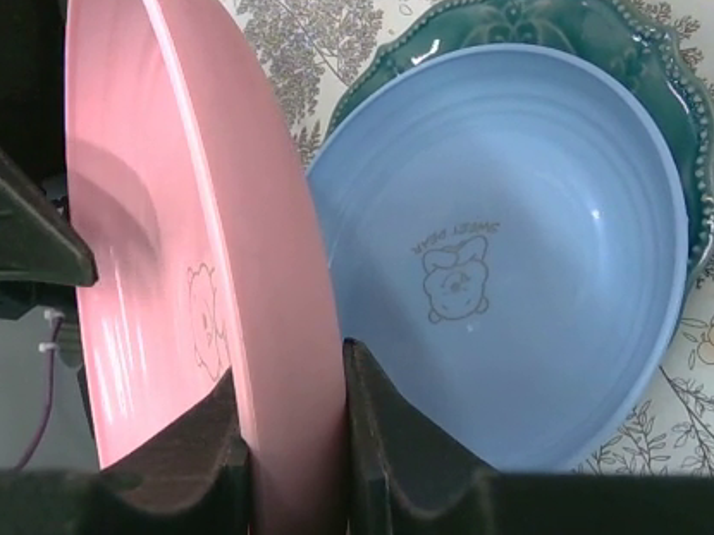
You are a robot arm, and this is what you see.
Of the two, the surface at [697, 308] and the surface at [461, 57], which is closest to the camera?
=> surface at [697, 308]
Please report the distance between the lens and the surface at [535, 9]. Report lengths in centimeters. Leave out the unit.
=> 29.9
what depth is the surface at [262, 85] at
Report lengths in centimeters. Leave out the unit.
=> 11.0
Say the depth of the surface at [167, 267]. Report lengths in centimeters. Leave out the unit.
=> 21.9
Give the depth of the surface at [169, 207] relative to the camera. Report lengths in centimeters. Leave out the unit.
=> 21.2
